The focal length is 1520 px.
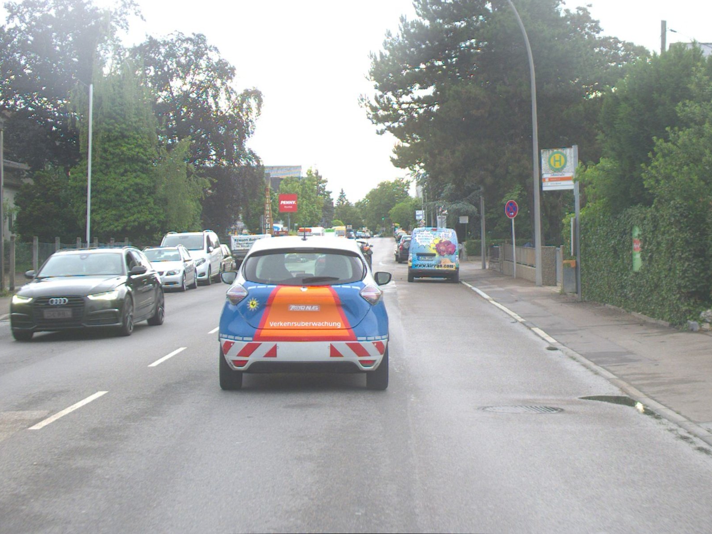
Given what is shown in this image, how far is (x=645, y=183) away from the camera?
2869cm

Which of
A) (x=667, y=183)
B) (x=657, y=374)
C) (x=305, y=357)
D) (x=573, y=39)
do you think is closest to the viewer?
(x=305, y=357)

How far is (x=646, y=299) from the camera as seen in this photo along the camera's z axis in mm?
27867

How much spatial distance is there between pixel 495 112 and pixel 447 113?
1.78m

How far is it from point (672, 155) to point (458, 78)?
3145 cm

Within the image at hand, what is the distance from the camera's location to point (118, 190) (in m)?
61.8

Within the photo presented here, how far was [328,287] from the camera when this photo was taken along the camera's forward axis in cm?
1444

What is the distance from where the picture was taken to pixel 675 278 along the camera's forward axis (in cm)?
2457

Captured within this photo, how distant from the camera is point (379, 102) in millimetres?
57234

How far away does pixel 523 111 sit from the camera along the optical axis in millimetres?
55711

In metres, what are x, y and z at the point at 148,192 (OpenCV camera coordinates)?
(-8.48, -3.05, 62.32)

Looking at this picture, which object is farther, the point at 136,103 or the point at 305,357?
the point at 136,103

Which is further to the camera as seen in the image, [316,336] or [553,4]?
[553,4]

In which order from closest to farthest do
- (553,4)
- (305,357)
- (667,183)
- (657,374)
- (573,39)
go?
(305,357) → (657,374) → (667,183) → (553,4) → (573,39)

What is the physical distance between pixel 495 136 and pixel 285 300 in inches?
1600

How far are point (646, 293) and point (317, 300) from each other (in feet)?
48.4

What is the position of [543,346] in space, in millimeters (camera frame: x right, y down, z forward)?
(2637, 1119, 21467)

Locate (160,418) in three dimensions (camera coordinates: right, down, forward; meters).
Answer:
(-1.63, 1.26, 12.70)

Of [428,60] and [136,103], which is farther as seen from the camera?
[136,103]

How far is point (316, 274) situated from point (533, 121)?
4063cm

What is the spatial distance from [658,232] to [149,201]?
38.7 metres

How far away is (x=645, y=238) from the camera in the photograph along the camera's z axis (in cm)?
2794

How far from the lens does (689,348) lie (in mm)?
19865
